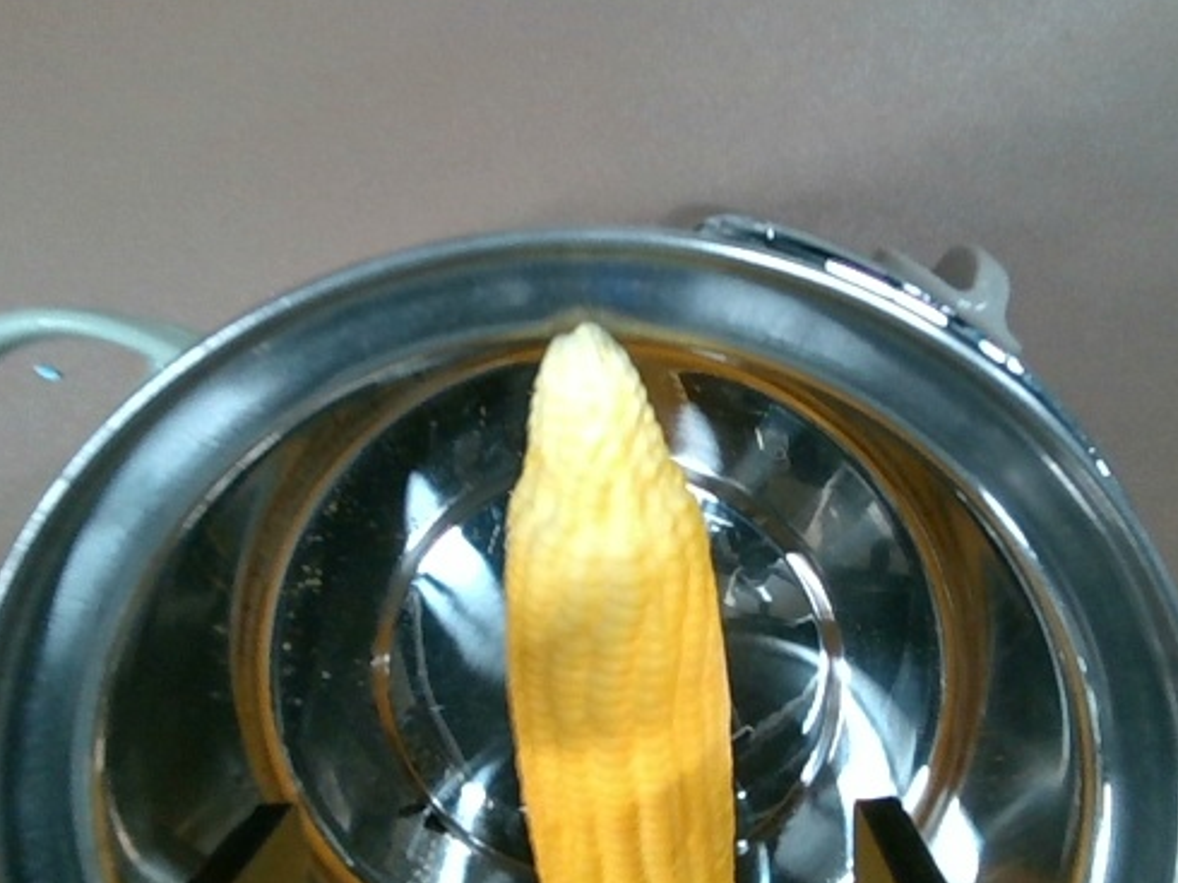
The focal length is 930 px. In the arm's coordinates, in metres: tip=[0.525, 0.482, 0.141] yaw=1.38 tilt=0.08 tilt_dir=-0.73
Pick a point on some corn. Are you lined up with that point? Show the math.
Corn: pixel (616, 643)
Where the gripper would land: (595, 747)
Error right in the image ≈ 0.005 m
Error up in the image ≈ 0.024 m
Image right, in the arm's axes = (cos(yaw), sin(yaw)) = (cos(1.38), sin(1.38)) = (0.190, 0.982)
Image up, in the arm's axes = (-sin(yaw), cos(yaw)) = (-0.982, 0.190)
Move = error right · image right + error up · image up = 0.005 · (0.190, 0.982) + 0.024 · (-0.982, 0.190) = (-0.023, 0.009) m
Target = tip + move = (0.525, 0.482) + (-0.023, 0.009) = (0.502, 0.491) m
Distance to move = √((-0.023)² + 0.009²) = 0.025 m
Lined up (within 0.02 m)? 0.025 ≥ 0.02, so no
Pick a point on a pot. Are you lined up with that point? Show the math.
Pot: pixel (241, 612)
Where the gripper would land: (595, 747)
Error right in the image ≈ -0.090 m
Error up in the image ≈ 0.015 m
Image right, in the arm's axes = (cos(yaw), sin(yaw)) = (cos(1.38), sin(1.38)) = (0.190, 0.982)
Image up, in the arm's axes = (-sin(yaw), cos(yaw)) = (-0.982, 0.190)
Move = error right · image right + error up · image up = -0.090 · (0.190, 0.982) + 0.015 · (-0.982, 0.190) = (-0.032, -0.086) m
Target = tip + move = (0.525, 0.482) + (-0.032, -0.086) = (0.493, 0.396) m
Distance to move = √((-0.032)² + (-0.086)²) = 0.092 m
Lined up (within 0.02 m)? 0.092 ≥ 0.02, so no
